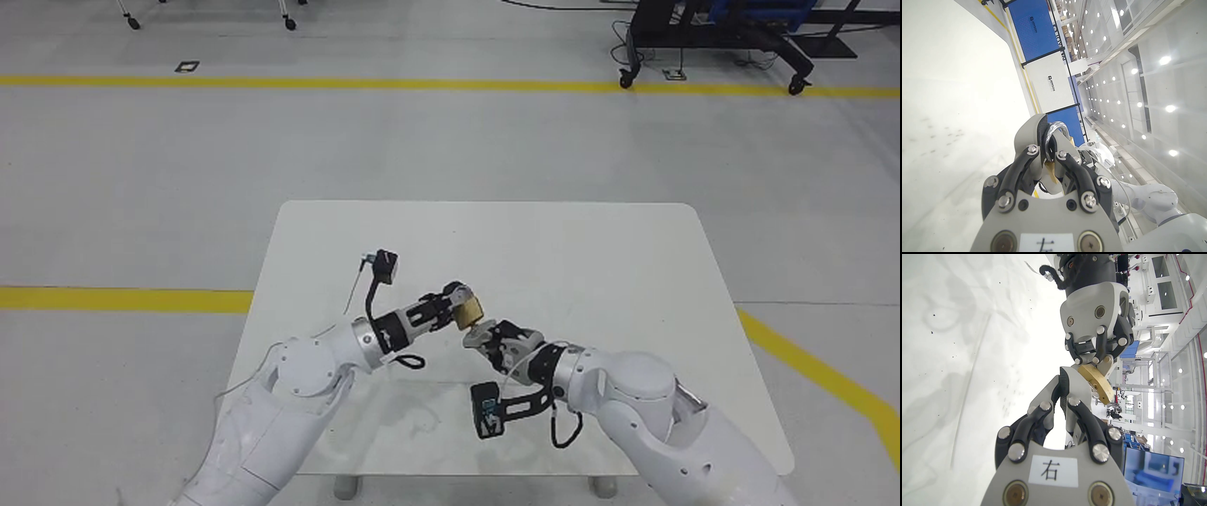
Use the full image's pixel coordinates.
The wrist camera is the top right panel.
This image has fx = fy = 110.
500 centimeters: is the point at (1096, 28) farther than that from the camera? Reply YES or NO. YES
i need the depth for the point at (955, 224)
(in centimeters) ~18.3 centimeters
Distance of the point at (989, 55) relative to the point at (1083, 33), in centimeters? ~1253.9 centimeters
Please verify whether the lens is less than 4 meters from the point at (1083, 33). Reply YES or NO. NO
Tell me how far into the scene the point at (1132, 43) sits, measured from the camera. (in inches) ~254.4 inches
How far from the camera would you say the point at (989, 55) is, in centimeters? ~40.6 centimeters
